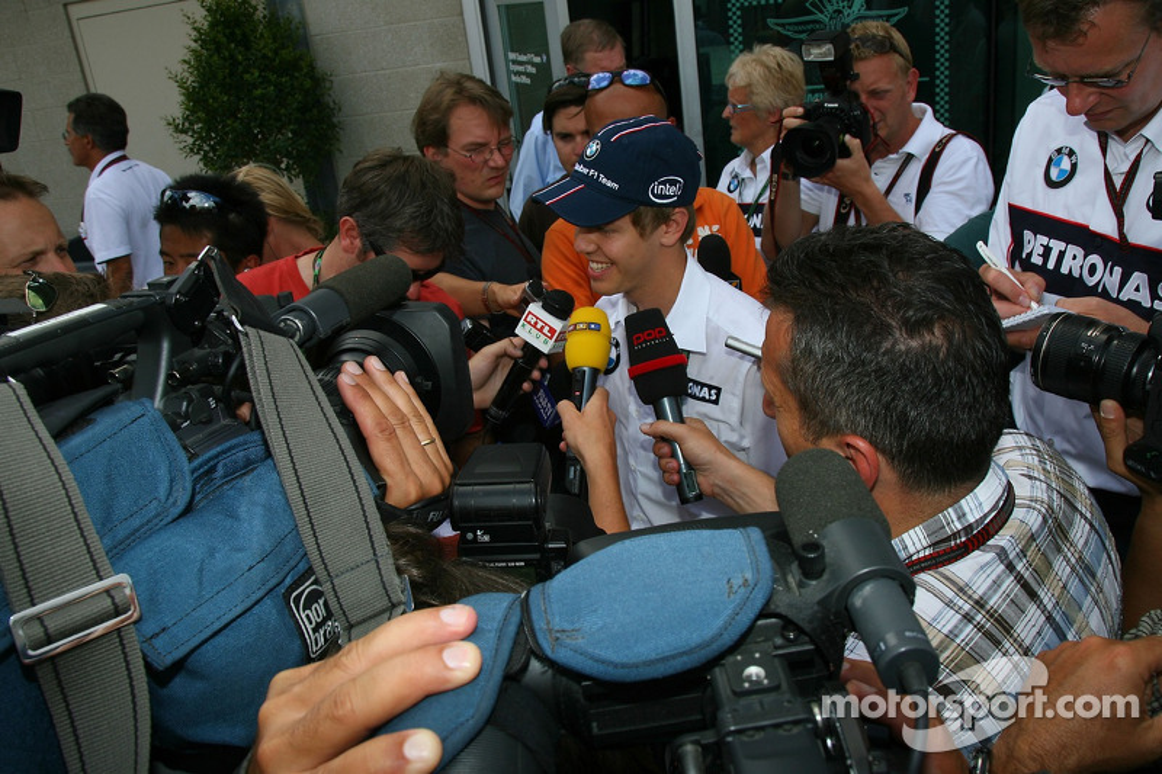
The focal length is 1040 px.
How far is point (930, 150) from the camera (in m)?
1.916
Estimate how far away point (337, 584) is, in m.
0.669
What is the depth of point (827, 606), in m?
0.593
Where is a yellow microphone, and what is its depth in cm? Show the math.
Location: (584, 372)
Edge pixels: (573, 494), (590, 307)
Size in the image = √((590 - 573)² + (494 - 307)²) = 188 px
Real size ≈ 24.5 cm
Depth = focal length · real size / size in the image = 1040 · 24.5 / 188 = 135.5 cm
